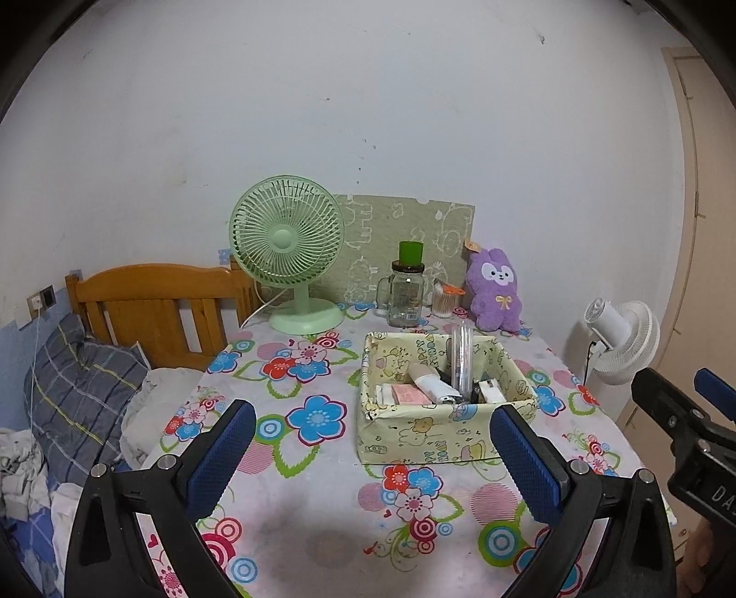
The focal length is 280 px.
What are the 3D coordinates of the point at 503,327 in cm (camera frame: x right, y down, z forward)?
(32.1, 1.5, 63.6)

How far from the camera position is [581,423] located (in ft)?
1.124

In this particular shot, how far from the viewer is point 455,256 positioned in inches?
28.29

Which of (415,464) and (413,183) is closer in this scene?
(415,464)

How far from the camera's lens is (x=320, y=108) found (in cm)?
54.4

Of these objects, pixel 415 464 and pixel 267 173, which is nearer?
pixel 415 464

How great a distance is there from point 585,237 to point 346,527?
0.965m

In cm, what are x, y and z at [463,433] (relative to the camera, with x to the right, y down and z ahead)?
(9.9, 12.0, 27.7)

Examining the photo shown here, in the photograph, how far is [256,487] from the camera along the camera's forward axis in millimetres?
260

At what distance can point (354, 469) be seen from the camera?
0.297 meters

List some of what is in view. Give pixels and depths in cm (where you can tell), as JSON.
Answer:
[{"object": "glass jar", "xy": [406, 294]}, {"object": "plaid pillow", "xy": [78, 391]}, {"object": "flowered table", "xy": [295, 488], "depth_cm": 26.7}, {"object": "green fan", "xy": [288, 244], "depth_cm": 46.5}, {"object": "wooden headboard", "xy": [157, 303], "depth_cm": 71.3}]

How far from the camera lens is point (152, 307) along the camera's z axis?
0.716 metres

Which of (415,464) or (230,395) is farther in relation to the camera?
(230,395)

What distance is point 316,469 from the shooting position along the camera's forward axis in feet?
0.967

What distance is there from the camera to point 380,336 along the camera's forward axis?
1.288 ft

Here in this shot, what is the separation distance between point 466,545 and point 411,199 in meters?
0.694

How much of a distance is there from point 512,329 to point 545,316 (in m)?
0.277

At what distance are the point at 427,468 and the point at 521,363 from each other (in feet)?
1.084
